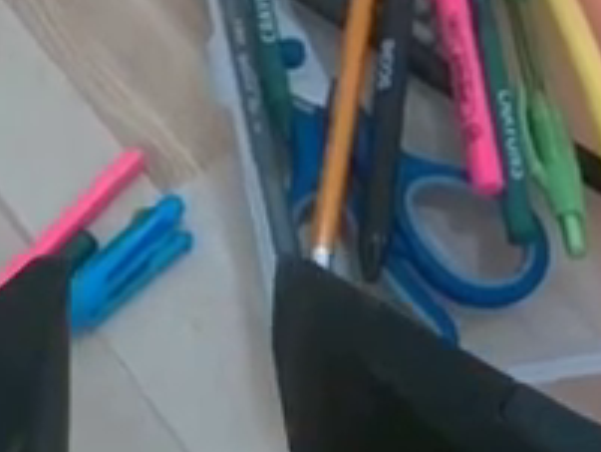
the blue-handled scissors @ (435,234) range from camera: 33 cm.
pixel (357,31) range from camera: 33 cm.
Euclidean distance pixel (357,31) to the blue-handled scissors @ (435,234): 7 cm.
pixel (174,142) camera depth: 33 cm.
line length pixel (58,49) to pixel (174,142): 6 cm.
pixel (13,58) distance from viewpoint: 34 cm.
